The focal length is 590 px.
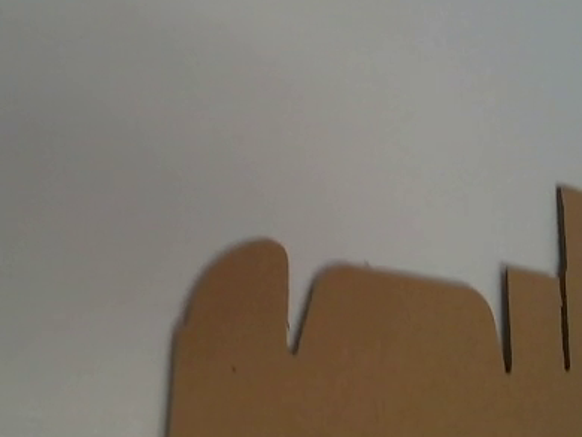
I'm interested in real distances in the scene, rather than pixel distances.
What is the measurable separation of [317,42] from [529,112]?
0.116 meters

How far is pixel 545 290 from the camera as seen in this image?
0.261 metres

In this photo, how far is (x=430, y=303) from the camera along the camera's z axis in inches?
8.71

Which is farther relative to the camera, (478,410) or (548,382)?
(548,382)

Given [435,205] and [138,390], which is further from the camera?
[435,205]

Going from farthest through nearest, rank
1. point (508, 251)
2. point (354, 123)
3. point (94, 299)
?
point (508, 251) → point (354, 123) → point (94, 299)

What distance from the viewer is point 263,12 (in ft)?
0.652

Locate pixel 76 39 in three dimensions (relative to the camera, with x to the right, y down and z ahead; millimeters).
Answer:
(-59, -49, 160)

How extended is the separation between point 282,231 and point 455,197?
0.276 feet

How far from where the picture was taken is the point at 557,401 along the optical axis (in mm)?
255

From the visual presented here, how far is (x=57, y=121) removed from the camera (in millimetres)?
153

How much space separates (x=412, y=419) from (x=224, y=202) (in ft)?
0.339

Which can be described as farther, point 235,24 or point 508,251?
point 508,251

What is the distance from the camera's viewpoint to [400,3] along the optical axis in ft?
0.781

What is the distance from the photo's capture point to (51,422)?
0.139 meters

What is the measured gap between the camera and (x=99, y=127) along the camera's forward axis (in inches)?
6.29

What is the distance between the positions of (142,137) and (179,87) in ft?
0.068

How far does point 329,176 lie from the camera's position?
204 millimetres

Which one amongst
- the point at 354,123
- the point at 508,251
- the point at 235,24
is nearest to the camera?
the point at 235,24

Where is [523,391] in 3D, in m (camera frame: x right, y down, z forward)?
(0.094, 0.071, 0.243)

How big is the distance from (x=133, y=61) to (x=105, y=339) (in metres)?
0.080

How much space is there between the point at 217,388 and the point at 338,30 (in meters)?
0.132

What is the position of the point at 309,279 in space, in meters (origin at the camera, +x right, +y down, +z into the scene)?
(0.006, 0.020, 0.192)
